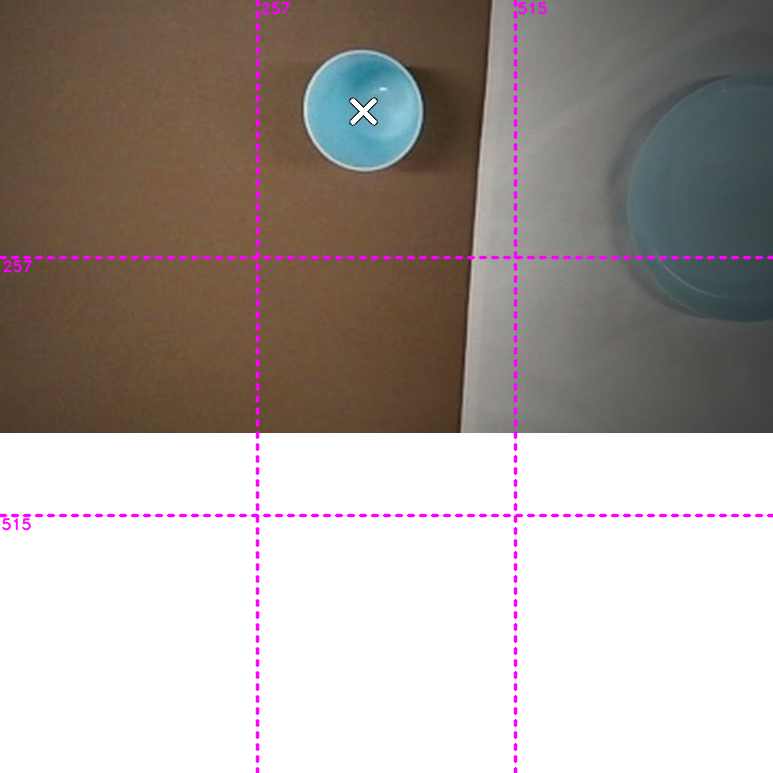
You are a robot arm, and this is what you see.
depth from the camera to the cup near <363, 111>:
588 mm
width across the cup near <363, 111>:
84 mm
